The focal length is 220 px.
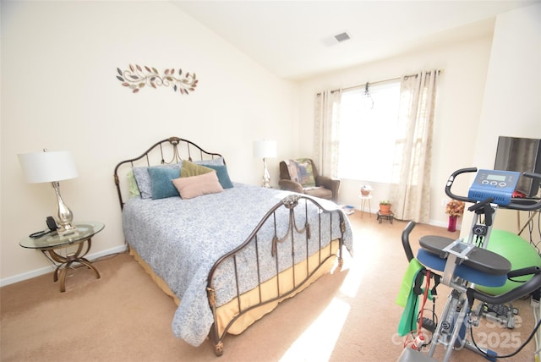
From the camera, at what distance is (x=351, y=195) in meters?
4.01

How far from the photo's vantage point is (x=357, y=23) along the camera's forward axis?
97.3 inches

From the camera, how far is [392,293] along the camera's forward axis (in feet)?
6.04

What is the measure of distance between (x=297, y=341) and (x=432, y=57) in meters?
3.68

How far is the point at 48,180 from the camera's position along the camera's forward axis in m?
1.82

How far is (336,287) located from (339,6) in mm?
2798

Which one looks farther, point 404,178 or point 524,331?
point 404,178

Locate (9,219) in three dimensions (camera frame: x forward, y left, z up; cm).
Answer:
(206, 246, -36)

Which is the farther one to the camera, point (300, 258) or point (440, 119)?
point (440, 119)

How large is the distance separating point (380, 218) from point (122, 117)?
379cm

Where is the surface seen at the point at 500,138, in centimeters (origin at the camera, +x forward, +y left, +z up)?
(200, -210, 39)

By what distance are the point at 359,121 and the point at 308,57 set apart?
4.42 feet

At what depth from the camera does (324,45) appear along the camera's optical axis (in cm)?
296

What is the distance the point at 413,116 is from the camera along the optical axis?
10.1 feet

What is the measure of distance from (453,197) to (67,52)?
343 centimetres

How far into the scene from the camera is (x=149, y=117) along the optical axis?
8.98ft

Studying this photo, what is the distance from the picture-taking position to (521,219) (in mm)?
2105

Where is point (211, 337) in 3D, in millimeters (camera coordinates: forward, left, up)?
(1344, 361, -958)

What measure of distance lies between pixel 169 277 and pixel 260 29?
3.04 metres

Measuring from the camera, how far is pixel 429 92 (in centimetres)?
293

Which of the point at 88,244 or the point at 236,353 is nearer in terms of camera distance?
the point at 236,353

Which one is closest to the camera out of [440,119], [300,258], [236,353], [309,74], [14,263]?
[236,353]

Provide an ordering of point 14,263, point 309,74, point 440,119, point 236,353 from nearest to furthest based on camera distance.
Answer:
point 236,353, point 14,263, point 440,119, point 309,74
